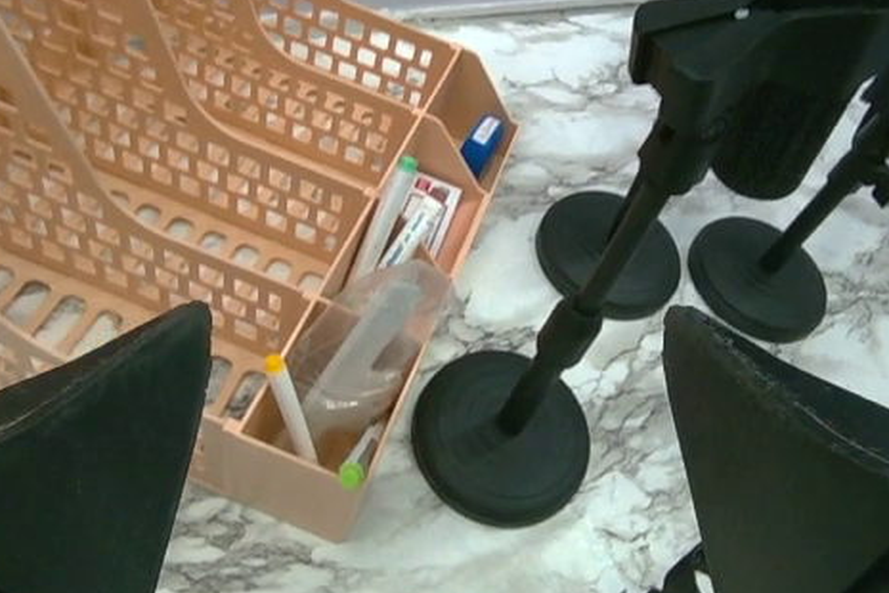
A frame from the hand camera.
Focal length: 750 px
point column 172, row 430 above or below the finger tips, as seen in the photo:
below
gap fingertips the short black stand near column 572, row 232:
0.42 m
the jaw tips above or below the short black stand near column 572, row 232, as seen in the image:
below
